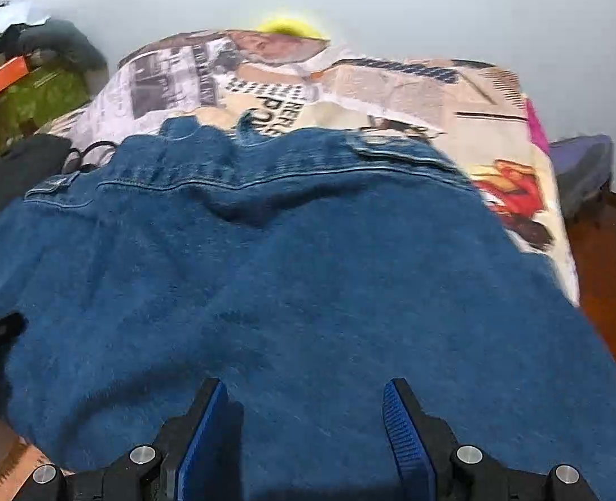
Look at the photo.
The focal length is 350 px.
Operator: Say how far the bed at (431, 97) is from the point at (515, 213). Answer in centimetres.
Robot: 23.2
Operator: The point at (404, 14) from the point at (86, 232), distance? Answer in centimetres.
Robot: 122.9
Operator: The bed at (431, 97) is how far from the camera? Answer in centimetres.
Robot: 46.3
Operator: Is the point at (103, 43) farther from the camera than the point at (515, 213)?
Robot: yes
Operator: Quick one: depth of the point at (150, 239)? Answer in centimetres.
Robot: 19.1
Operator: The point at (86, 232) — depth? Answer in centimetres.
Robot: 21.0
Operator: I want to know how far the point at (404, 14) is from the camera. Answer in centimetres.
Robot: 98.5
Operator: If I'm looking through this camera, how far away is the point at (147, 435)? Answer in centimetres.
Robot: 11.9
